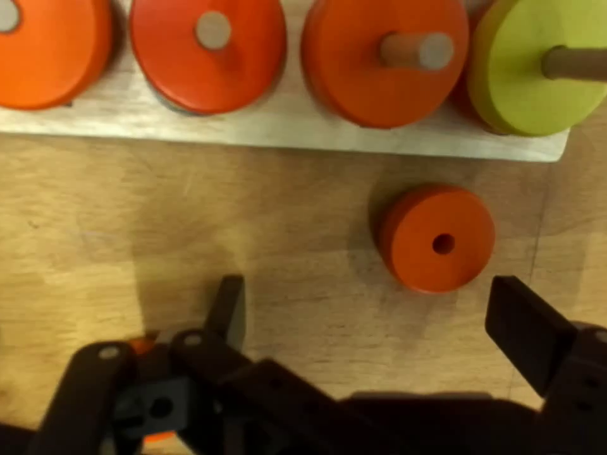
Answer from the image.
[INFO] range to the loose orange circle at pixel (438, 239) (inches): 6
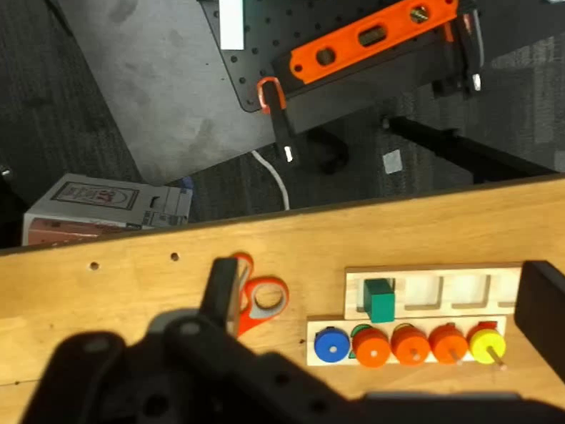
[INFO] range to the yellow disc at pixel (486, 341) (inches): 21
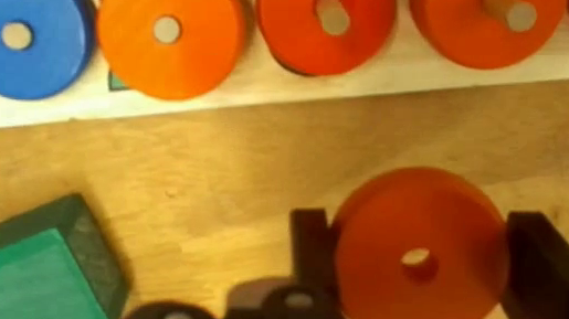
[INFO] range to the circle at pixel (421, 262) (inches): 7
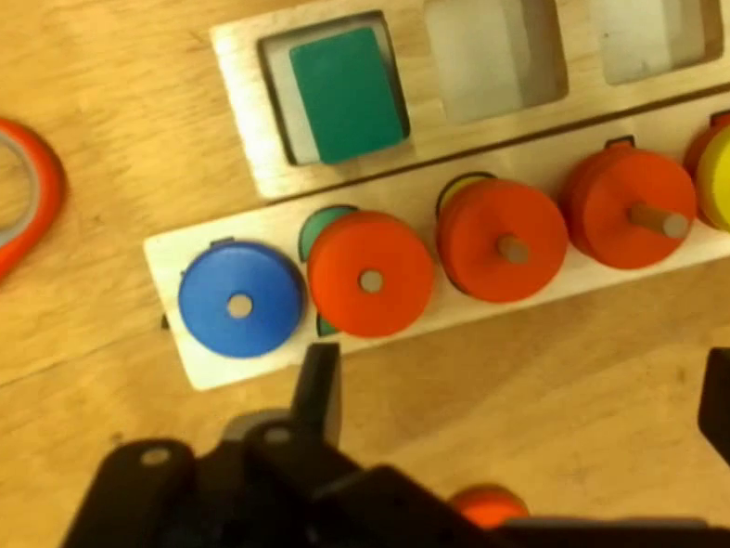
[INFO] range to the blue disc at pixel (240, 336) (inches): 8
